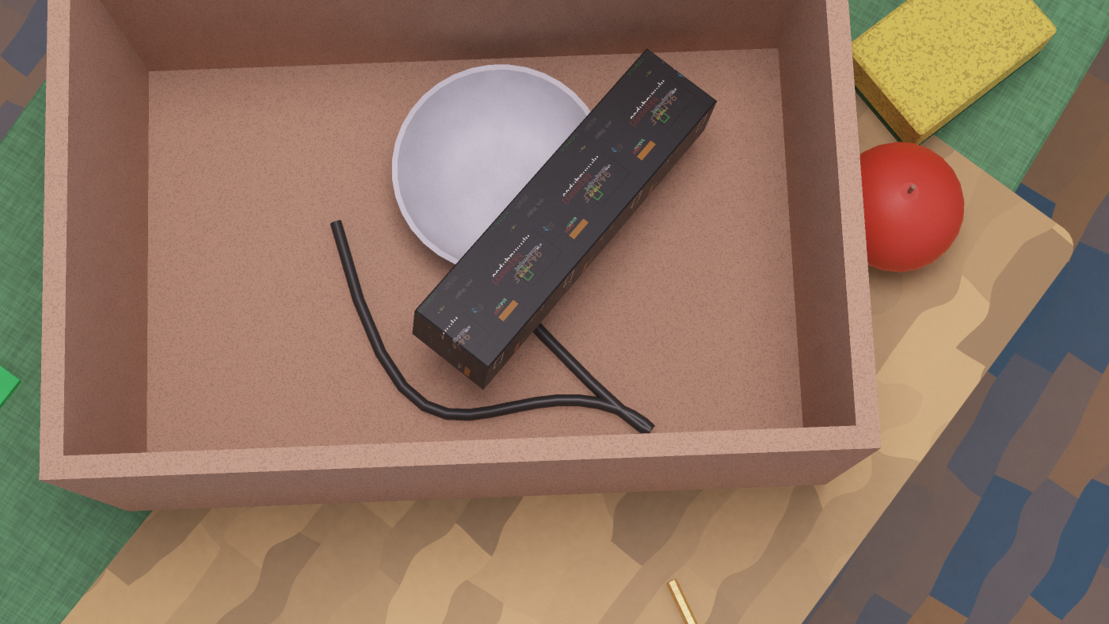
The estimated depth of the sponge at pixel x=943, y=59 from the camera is 98.0 centimetres.
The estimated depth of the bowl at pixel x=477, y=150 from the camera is 100.1 centimetres.
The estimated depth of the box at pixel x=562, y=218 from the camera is 91.4 centimetres.
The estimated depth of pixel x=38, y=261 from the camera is 99.9 centimetres.
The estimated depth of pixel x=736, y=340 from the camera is 98.4 centimetres.
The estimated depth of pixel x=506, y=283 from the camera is 89.9 centimetres.
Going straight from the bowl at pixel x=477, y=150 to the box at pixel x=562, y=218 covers 10.9 centimetres.
